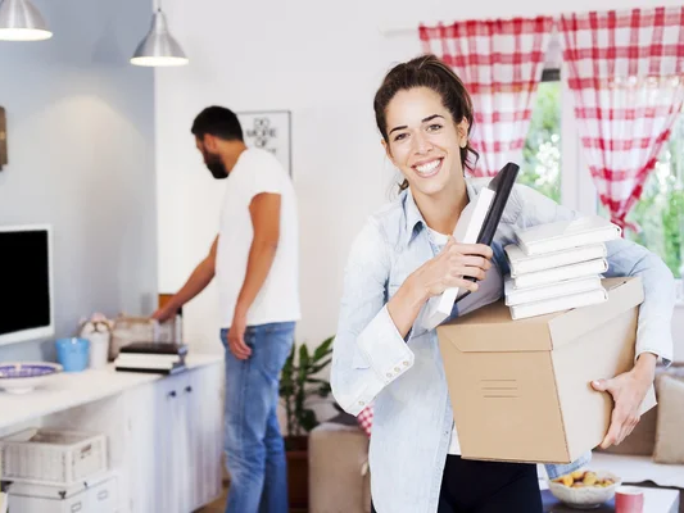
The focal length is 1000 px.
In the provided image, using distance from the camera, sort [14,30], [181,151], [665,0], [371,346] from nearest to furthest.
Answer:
[371,346] → [14,30] → [665,0] → [181,151]

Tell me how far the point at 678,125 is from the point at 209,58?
85.3 inches

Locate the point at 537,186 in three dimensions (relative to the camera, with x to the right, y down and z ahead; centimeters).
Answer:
(87, -31, 449)

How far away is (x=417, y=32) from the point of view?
4.45 m

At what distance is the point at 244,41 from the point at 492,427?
357 cm

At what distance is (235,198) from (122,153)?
1051 mm

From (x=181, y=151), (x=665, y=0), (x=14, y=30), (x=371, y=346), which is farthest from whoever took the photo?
(x=181, y=151)

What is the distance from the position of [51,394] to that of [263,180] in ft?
3.45

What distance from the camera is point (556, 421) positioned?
1.43 m

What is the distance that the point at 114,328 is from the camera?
4.10 metres

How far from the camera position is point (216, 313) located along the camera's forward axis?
482 cm

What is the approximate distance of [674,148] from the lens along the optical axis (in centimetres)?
426

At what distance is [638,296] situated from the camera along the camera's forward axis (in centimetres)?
163

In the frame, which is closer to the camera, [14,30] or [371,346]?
[371,346]

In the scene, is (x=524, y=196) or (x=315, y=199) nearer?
(x=524, y=196)

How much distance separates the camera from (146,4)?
15.5 feet

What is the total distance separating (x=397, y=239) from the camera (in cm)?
166

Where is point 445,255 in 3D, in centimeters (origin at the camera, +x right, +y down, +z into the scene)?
(15, 0, 144)

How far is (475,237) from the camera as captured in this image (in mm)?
1428

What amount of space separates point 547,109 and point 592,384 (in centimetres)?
311

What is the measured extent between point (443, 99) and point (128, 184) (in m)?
3.15

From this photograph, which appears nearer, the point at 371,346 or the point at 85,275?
the point at 371,346

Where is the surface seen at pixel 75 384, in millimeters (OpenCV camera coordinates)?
(-966, 462, 3626)
